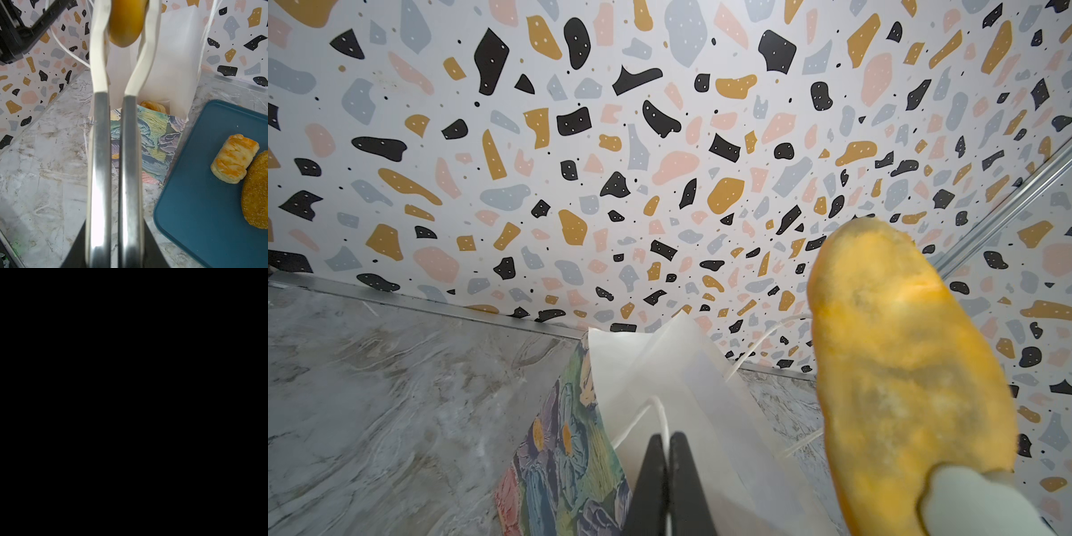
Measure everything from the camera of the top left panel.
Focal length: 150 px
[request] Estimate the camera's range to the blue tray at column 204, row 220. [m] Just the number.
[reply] 0.322
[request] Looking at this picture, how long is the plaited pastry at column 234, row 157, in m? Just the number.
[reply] 0.110
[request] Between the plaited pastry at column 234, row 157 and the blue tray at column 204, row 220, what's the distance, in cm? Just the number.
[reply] 14.1
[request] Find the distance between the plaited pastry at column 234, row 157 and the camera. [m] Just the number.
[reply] 0.326
